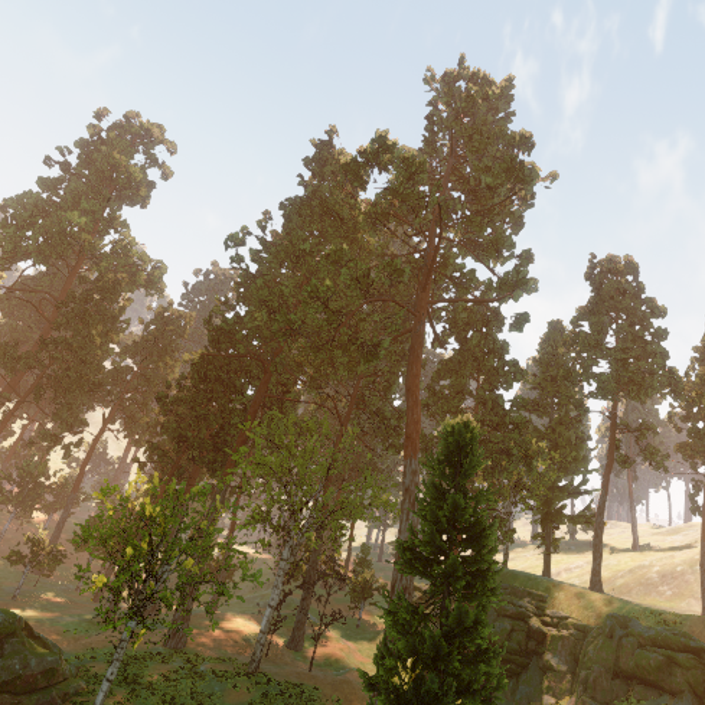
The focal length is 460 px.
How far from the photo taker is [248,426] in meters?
36.4

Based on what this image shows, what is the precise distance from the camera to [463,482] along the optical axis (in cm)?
1799

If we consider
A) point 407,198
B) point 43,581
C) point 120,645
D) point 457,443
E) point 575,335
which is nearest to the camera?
point 457,443

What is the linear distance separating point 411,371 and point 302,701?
20.6 m

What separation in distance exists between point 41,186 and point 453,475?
60425 mm

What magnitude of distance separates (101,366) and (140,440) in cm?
957

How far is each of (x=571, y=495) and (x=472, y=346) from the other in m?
24.7

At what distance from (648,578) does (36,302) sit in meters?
82.4

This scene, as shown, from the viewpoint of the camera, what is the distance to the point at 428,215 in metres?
42.2

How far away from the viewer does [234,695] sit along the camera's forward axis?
28.4m

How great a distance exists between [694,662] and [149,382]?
169ft

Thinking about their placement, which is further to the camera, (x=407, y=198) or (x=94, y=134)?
(x=94, y=134)

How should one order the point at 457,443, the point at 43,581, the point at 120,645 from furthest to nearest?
1. the point at 43,581
2. the point at 120,645
3. the point at 457,443

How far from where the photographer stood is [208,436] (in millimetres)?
45107

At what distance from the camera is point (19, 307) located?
217ft

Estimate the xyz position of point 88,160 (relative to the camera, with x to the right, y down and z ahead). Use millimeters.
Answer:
(-34252, -25402, 61527)

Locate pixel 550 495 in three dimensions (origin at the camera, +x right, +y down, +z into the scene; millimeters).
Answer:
(20427, 14440, 47152)

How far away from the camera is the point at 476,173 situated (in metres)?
37.8

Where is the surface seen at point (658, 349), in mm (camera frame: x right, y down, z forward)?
(26506, -339, 37939)

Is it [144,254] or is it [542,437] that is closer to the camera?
[542,437]

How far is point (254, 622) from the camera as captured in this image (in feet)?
139

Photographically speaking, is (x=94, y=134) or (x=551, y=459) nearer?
(x=551, y=459)

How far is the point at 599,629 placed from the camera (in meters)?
30.1
